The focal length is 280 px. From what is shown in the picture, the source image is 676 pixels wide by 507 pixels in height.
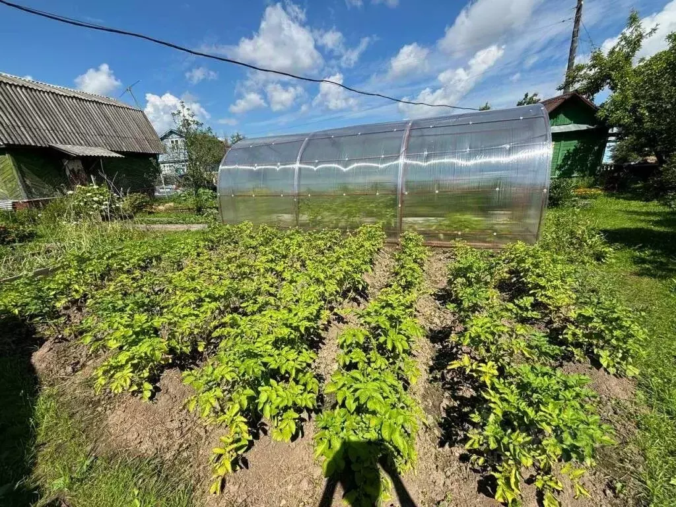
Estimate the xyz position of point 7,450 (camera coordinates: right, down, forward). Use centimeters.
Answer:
(-319, 191, 274)

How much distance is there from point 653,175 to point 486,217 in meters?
14.4

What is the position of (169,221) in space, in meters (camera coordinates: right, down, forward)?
(-8.20, -1.56, 13.76)

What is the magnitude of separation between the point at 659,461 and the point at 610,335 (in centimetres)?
125

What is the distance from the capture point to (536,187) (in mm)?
6812

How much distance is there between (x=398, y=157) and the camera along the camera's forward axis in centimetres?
805

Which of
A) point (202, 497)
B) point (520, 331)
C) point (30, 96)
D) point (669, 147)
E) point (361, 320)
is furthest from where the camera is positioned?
point (30, 96)

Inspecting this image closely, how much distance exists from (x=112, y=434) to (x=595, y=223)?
12909mm

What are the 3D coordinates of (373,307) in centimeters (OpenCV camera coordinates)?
(43, 65, 340)

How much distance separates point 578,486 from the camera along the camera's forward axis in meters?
2.02

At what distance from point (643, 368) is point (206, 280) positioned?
22.5 ft

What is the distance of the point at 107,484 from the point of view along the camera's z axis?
96.0 inches

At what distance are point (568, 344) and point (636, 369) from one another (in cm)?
72

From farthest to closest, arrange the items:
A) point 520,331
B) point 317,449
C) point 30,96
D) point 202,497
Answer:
point 30,96 → point 520,331 → point 202,497 → point 317,449

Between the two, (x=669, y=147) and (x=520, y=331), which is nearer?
(x=520, y=331)

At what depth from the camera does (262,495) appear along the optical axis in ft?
7.80

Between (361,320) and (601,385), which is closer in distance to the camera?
(601,385)

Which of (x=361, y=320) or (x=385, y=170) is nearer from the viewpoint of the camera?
(x=361, y=320)

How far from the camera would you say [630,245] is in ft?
24.5

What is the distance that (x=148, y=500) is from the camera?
2324 mm

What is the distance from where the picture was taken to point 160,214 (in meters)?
15.4

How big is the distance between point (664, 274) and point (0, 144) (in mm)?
23698

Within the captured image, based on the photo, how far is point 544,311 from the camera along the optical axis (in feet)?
14.8
